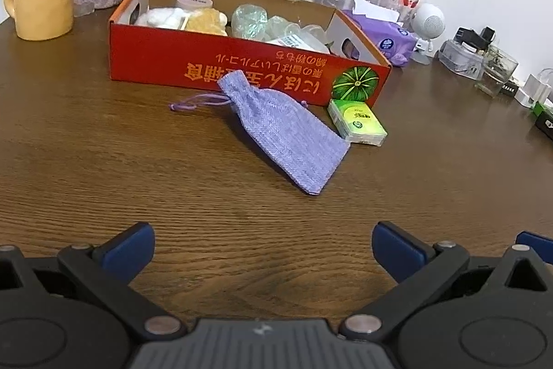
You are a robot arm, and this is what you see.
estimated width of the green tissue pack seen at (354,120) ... 5.9 centimetres
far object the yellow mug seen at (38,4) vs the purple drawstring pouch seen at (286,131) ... The yellow mug
